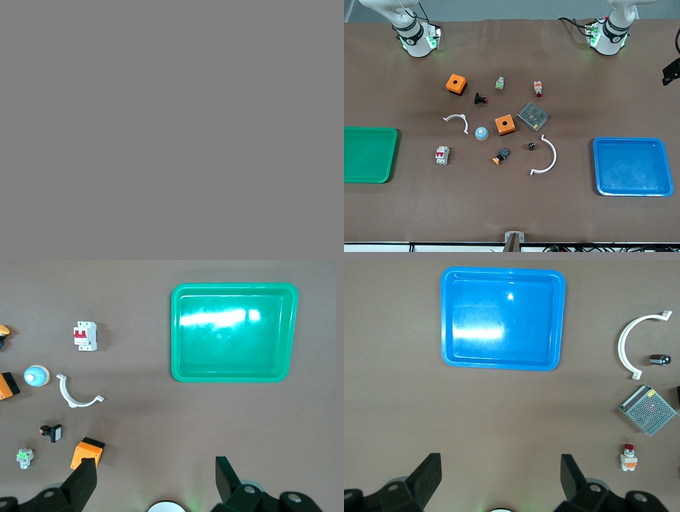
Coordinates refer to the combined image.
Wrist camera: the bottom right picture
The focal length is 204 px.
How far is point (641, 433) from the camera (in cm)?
63.0
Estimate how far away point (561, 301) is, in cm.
54.2
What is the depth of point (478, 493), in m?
0.688
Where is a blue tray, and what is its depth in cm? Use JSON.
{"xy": [501, 270], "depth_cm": 53.0}
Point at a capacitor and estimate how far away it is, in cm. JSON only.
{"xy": [659, 360], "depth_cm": 54.8}
